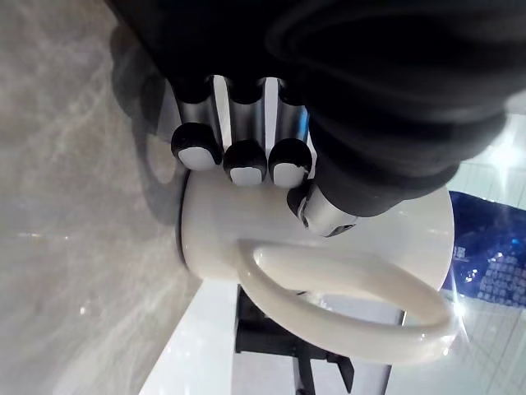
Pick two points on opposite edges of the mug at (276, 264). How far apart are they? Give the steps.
Actual size ≈ 12.7 cm
Endpoints: (184, 257), (444, 278)
Size in the image = √((444 − 184)² + (278 − 257)²) = 261 px
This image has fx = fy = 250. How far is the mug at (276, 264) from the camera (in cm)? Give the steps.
Distance = focal length × actual size / size in the image = 250 × 12.7 / 261 = 12.2 cm
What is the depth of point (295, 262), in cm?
11.7
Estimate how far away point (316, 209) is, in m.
0.096
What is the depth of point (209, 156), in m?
0.105
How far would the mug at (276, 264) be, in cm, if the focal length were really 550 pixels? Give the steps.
Distance = focal length × actual size / size in the image = 550 × 12.7 / 261 = 26.8 cm
